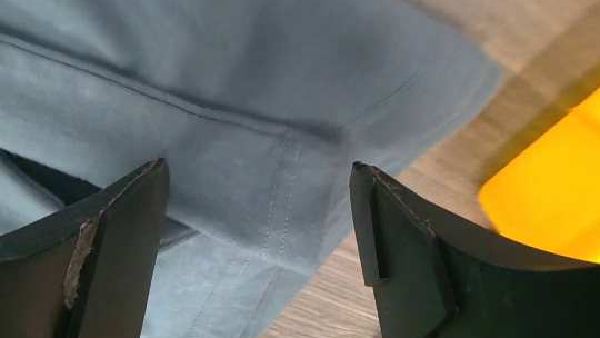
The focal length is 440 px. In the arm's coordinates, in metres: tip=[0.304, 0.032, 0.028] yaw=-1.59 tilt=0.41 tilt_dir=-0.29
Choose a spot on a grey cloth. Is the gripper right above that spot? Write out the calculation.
Grey cloth: at (117, 13)
Going straight down, the gripper lands at: (258, 161)
Offset right in the image ≈ -0.042 m
Offset up in the image ≈ 0.053 m
Image right, in the arm's axes = (cos(yaw), sin(yaw)) = (cos(-1.59), sin(-1.59)) = (-0.019, -1.000)
Image up, in the arm's axes = (-sin(yaw), cos(yaw)) = (1.000, -0.019)
Move = offset right × image right + offset up × image up = -0.042 × (-0.019, -1.000) + 0.053 × (1.000, -0.019) = (0.054, 0.041) m
Target = tip + move = (0.304, 0.032) + (0.054, 0.041) = (0.358, 0.073) m
Distance to move = √(0.054² + 0.041²) = 0.068 m
Lined up (within 0.02 m)? 0.068 ≥ 0.02, so no
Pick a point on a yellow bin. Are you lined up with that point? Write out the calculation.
Yellow bin: at (553, 200)
Going straight down, the gripper lands at: (258, 161)
Offset right in the image ≈ 0.096 m
Offset up in the image ≈ -0.003 m
Image right, in the arm's axes = (cos(yaw), sin(yaw)) = (cos(-1.59), sin(-1.59)) = (-0.019, -1.000)
Image up, in the arm's axes = (-sin(yaw), cos(yaw)) = (1.000, -0.019)
Move = offset right × image right + offset up × image up = 0.096 × (-0.019, -1.000) + (-0.003) × (1.000, -0.019) = (-0.005, -0.096) m
Target = tip + move = (0.304, 0.032) + (-0.005, -0.096) = (0.299, -0.064) m
Distance to move = √((-0.005)² + (-0.096)²) = 0.096 m
Lined up (within 0.02 m)? 0.096 ≥ 0.02, so no
